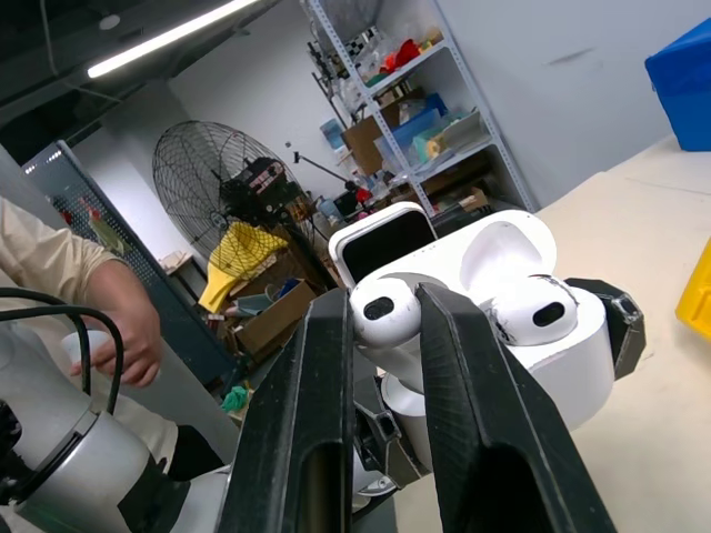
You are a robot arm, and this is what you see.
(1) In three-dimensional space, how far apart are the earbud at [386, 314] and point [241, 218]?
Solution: 1.149 metres.
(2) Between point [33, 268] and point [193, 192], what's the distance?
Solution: 0.548 metres.
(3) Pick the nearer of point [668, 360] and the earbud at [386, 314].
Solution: The earbud at [386, 314].
